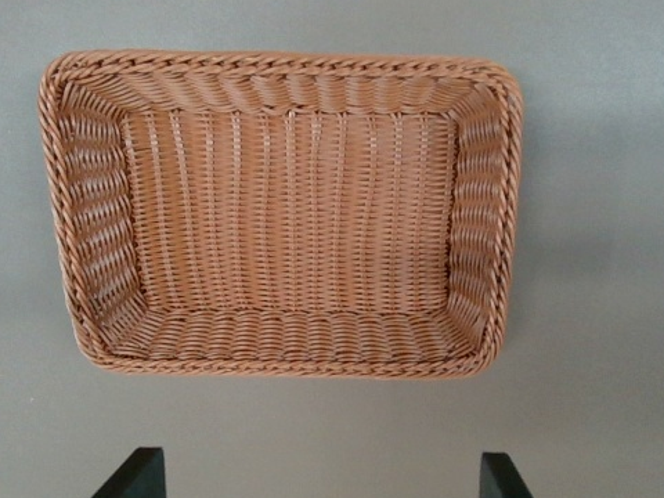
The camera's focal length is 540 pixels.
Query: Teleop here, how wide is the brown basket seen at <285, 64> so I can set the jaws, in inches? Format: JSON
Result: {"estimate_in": 9.6}
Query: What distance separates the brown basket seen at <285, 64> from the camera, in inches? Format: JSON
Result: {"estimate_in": 14.6}
